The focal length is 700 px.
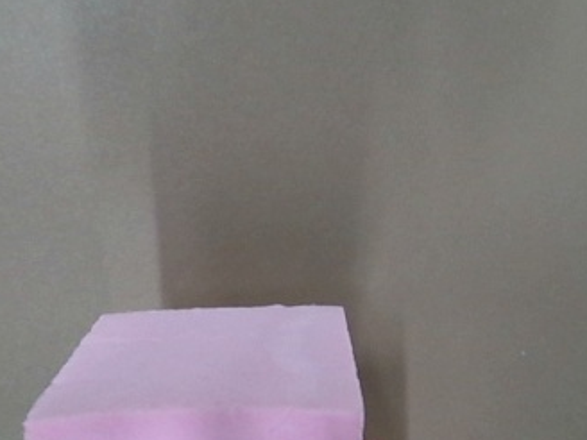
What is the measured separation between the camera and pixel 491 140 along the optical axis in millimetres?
230

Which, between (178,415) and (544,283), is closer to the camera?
(178,415)

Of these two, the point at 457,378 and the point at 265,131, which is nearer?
the point at 265,131

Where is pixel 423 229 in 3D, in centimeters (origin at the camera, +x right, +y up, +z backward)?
(4.3, -0.3, -23.3)

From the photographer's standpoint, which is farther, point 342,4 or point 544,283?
point 544,283

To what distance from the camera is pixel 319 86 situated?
8.74 inches

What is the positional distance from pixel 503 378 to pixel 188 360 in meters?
0.144

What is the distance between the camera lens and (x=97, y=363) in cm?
13.9

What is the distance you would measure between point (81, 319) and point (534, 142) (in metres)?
0.160

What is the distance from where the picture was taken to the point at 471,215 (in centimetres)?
23.4

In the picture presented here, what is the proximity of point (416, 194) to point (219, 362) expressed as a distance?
0.114 m

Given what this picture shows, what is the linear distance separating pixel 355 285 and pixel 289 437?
11.7cm

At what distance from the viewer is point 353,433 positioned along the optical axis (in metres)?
0.121

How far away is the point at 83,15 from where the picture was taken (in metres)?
0.211

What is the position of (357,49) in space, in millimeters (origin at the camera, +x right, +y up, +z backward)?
(20, 54, -221)

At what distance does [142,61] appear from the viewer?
0.706 feet

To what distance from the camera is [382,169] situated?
0.229 metres

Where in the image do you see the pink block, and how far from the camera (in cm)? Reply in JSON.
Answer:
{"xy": [199, 435], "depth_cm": 11.9}
